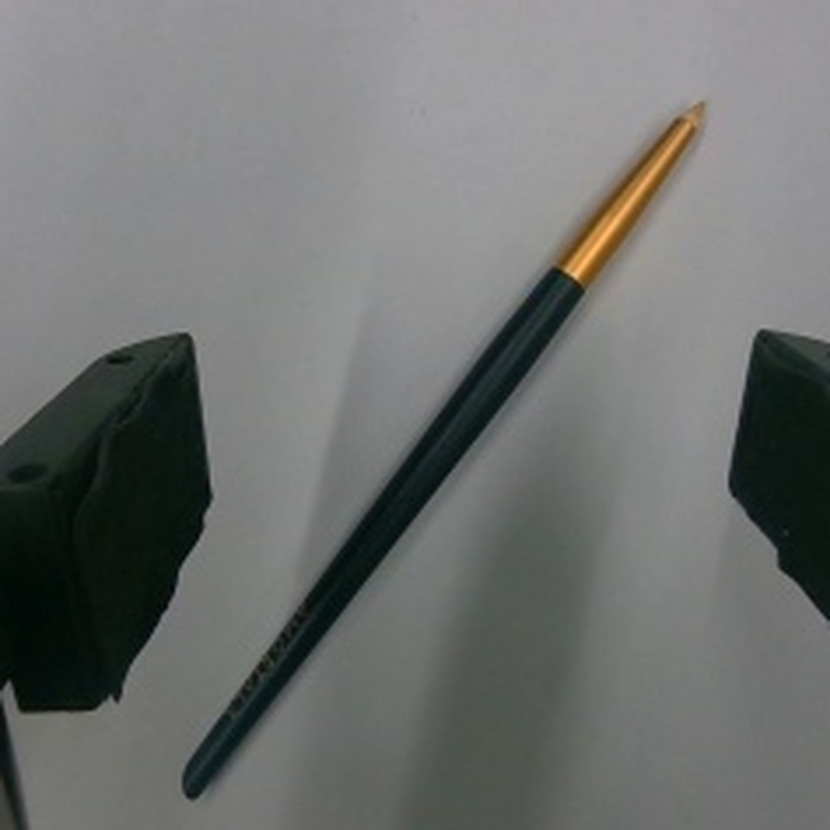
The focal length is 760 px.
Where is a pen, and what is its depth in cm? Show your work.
Position in the image: (520, 341)
Edge pixels: (185, 788), (700, 102)
Size in pixels = √((700 − 185)² + (788 − 102)²) = 858 px
Actual size ≈ 15.5 cm
Depth = focal length × actual size / size in pixels = 760 × 15.5 / 858 = 13.7 cm
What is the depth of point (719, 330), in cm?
14.0
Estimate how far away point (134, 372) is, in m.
0.09
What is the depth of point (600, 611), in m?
0.14
